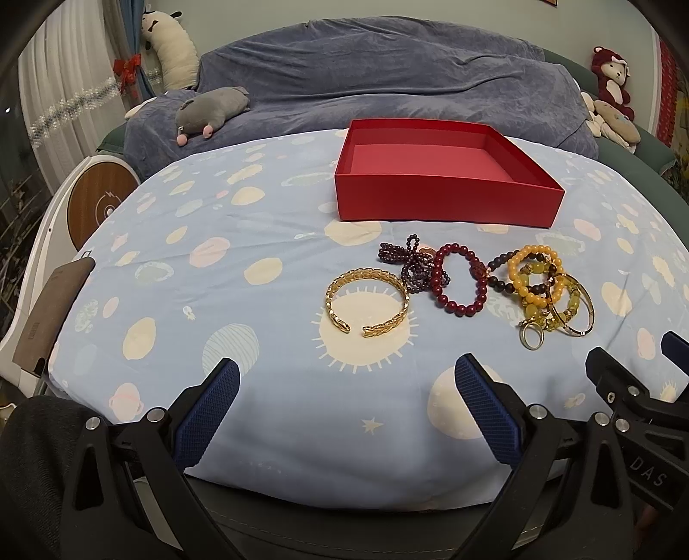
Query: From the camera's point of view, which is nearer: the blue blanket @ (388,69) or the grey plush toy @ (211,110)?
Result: the grey plush toy
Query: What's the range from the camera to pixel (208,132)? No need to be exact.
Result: ~85 cm
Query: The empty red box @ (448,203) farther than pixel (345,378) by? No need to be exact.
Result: ~8 cm
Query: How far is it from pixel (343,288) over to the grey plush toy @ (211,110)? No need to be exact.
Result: ~111 cm
